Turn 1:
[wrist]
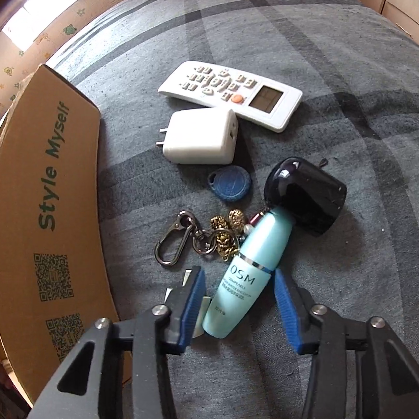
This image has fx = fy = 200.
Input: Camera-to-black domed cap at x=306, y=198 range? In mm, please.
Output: 103 mm
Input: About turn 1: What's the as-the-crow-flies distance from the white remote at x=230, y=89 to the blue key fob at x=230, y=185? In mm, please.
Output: 83 mm
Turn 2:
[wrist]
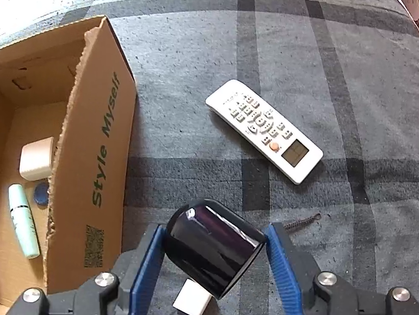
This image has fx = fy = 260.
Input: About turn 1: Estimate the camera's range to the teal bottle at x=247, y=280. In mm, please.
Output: 115 mm
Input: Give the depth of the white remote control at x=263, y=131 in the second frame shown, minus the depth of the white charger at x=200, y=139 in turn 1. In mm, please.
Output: 130 mm
